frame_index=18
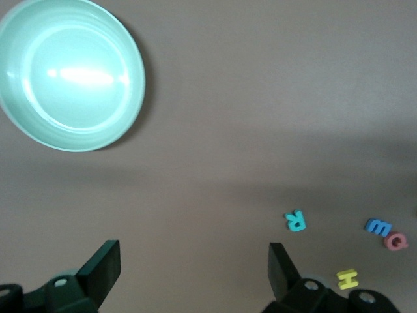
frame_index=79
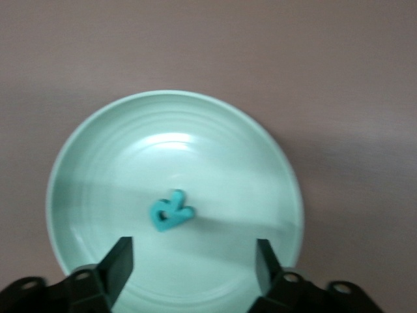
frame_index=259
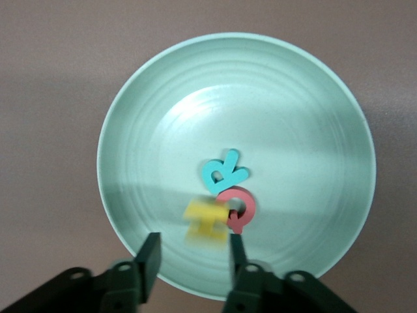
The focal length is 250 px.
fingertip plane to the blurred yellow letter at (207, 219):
4cm.
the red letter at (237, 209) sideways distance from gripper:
3cm to the right.
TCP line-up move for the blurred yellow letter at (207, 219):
1cm to the right, 1cm up.
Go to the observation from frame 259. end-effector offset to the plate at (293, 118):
7cm to the right, 9cm up, 3cm forward.
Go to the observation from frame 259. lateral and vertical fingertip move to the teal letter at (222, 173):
2cm to the right, 5cm up.
